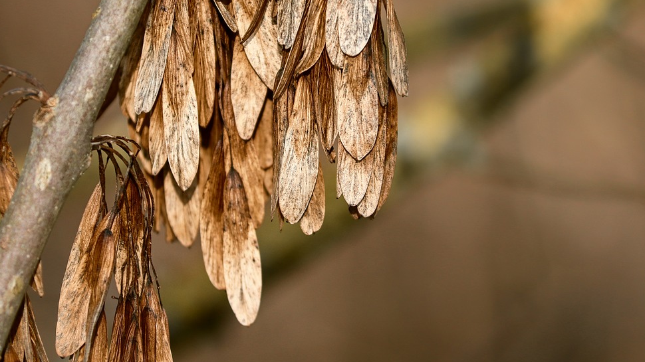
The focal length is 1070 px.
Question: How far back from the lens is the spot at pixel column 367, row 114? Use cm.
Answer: approx. 22.2 cm

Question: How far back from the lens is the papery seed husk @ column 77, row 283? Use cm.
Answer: approx. 22.5 cm

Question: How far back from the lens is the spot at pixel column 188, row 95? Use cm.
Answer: approx. 23.1 cm

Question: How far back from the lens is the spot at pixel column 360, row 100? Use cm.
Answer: approx. 22.2 cm

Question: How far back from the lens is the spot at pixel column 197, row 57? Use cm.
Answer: approx. 23.4 cm

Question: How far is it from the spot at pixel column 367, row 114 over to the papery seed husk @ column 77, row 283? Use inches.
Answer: approx. 2.8 in

